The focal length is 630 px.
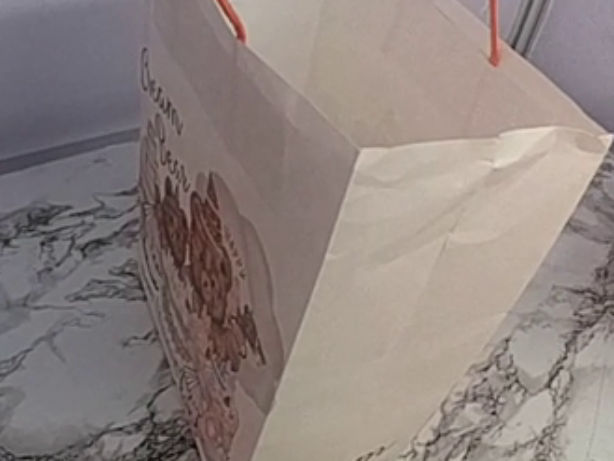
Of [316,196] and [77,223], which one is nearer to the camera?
[316,196]

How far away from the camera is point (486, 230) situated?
0.22m

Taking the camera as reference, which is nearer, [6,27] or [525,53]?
[6,27]

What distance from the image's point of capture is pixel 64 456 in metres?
0.35

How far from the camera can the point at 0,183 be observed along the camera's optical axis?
503mm

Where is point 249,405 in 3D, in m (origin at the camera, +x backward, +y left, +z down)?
(-0.269, 0.024, 0.077)

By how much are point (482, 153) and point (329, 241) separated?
2.17 inches

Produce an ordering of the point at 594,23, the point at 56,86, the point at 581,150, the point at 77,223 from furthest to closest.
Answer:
the point at 594,23
the point at 56,86
the point at 77,223
the point at 581,150

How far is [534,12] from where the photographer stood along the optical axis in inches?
35.02

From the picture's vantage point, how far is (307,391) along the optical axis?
0.25 meters

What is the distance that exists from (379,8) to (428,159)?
0.17 metres

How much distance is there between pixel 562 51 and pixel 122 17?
0.67 m

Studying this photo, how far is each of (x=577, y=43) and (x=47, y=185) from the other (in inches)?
30.12

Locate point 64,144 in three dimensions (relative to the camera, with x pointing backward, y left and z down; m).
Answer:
(-0.576, 0.234, -0.084)

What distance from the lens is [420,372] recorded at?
281mm

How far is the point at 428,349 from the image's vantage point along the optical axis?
0.27 meters

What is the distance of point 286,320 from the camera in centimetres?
22.2

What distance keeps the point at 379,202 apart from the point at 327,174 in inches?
0.69

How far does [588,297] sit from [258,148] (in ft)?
1.53

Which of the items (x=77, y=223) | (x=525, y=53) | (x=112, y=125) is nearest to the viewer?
(x=77, y=223)

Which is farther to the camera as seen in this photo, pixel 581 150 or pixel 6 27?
pixel 6 27

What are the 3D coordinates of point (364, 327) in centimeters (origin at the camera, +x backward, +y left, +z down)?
(-22.9, -2.1, 3.5)

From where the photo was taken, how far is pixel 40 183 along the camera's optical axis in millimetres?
514
